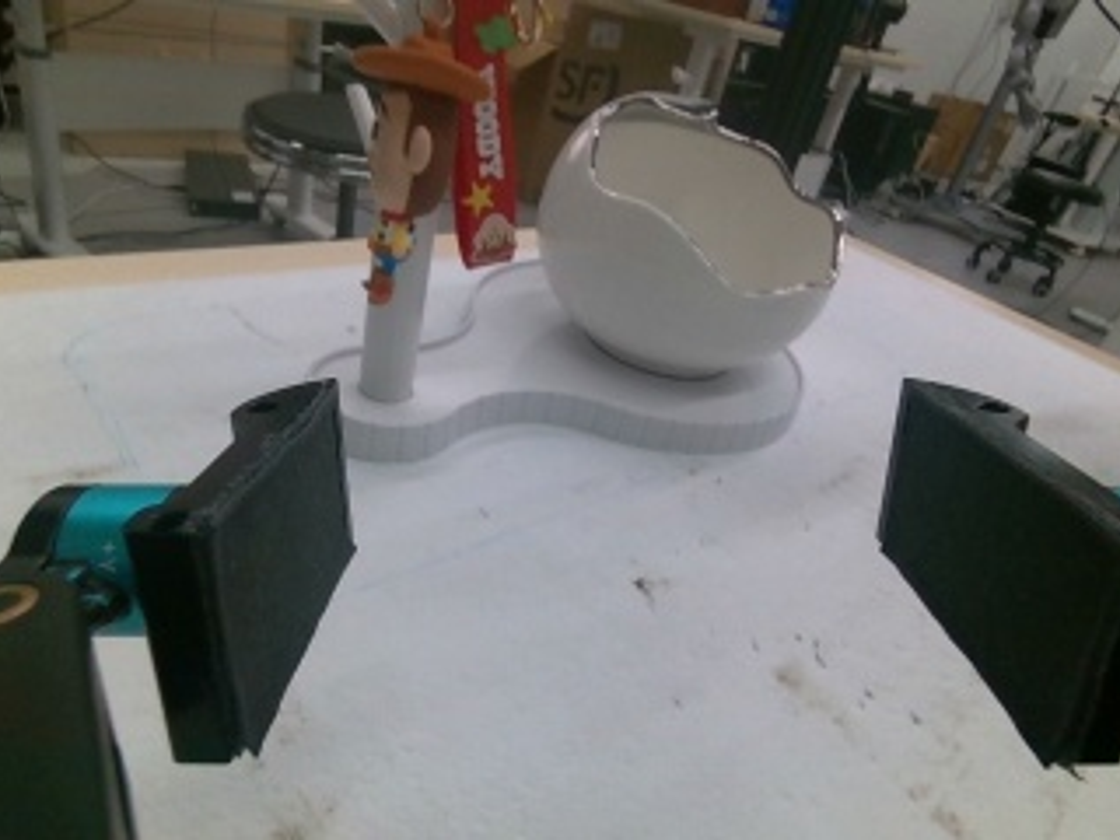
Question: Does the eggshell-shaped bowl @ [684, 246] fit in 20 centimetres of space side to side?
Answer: Yes.

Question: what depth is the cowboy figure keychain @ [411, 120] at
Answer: 19.7 centimetres.

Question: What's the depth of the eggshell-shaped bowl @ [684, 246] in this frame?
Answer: 28.5 centimetres.

